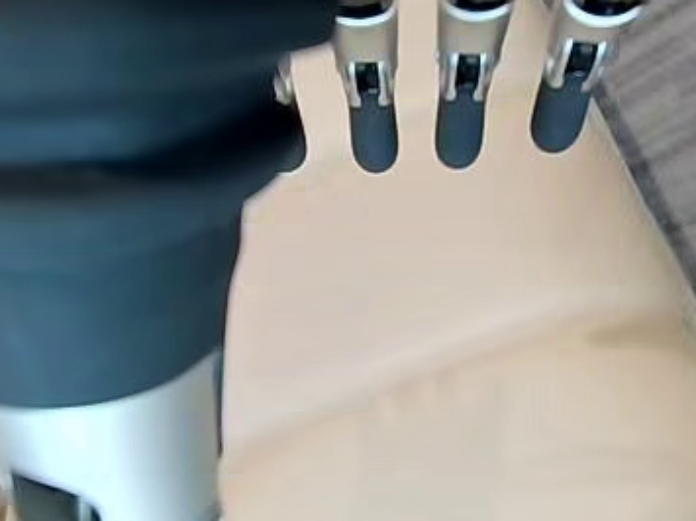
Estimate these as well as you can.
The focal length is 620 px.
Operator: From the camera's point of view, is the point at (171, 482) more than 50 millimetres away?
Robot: Yes.
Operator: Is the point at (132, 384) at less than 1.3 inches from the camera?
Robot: No.
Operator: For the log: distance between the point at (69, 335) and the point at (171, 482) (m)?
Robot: 0.032 metres.
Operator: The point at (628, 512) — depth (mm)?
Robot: 249 millimetres.
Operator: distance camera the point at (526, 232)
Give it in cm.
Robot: 32.5 centimetres.
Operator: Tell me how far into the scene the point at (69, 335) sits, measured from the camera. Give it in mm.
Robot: 57 millimetres.
